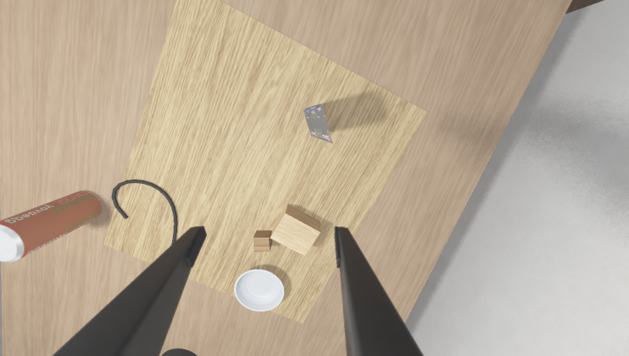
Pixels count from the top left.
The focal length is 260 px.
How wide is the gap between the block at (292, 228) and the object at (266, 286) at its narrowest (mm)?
68
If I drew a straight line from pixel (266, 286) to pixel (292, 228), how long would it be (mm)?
152
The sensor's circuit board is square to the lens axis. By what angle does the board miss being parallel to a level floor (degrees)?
16
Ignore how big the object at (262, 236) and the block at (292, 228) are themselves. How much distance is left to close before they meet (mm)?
8
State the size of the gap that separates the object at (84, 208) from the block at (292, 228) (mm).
294
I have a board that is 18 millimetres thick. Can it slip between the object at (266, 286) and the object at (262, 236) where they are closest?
yes
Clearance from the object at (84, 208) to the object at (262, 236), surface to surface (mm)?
264
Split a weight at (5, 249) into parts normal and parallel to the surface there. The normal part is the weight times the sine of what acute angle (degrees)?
90
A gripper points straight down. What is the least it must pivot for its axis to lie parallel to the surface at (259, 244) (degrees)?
90
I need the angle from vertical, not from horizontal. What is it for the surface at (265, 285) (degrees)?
90
